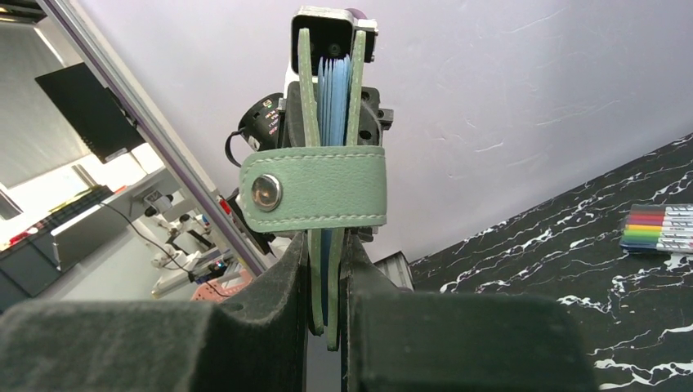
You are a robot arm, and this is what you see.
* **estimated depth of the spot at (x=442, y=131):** 0.71 m
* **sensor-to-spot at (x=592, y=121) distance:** 0.70 m
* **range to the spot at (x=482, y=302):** 0.03 m
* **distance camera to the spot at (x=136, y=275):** 2.47 m
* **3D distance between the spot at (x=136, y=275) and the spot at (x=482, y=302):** 2.91 m
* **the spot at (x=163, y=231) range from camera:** 1.35 m
